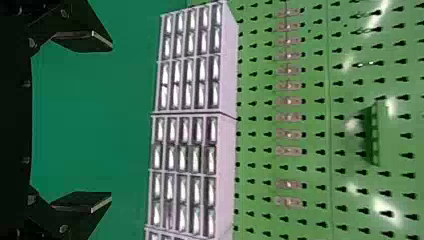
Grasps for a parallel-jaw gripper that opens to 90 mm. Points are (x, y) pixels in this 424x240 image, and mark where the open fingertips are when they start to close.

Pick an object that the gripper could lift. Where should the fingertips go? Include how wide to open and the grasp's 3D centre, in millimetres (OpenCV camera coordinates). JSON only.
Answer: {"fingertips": [[362, 146], [394, 126]], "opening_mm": 86, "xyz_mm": [412, 36, 533]}

